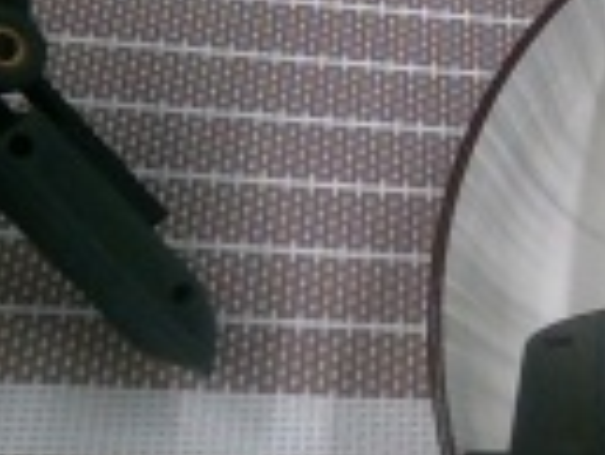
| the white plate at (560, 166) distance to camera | 0.155 m |
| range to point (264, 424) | 0.158 m |
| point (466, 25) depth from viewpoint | 0.192 m |
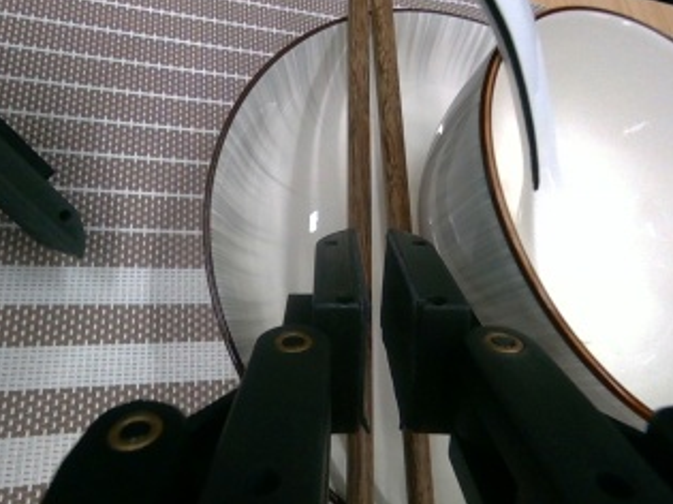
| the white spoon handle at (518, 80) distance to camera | 0.105 m |
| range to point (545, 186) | 0.124 m |
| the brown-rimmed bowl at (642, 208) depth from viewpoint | 0.152 m |
